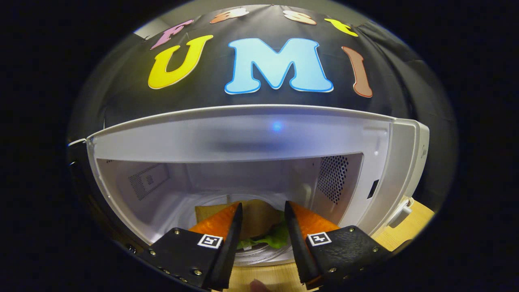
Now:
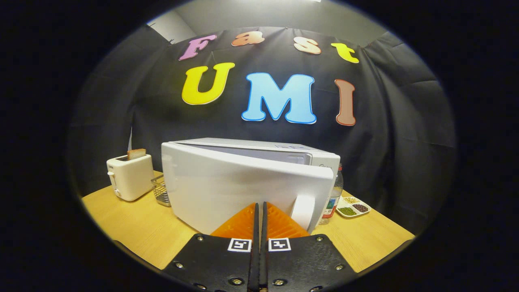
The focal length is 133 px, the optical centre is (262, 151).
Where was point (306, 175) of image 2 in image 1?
moved
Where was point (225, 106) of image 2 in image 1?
[201, 84]
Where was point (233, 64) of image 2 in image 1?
[211, 35]
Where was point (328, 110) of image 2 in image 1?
[342, 77]
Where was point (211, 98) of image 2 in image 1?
[182, 75]
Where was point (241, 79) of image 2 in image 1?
[222, 49]
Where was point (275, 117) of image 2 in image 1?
[275, 85]
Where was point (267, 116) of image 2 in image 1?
[263, 84]
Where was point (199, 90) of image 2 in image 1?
[168, 70]
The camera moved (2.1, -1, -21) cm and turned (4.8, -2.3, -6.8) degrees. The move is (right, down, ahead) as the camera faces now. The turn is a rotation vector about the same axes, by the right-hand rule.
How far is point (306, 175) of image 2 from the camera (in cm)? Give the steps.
In image 1: it moved, so can't triangulate
Estimated depth ≈ 13.0 cm
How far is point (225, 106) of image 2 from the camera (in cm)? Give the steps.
In image 1: (201, 84)
Lens distortion: too large to triangulate
Estimated depth ≈ 58.3 cm
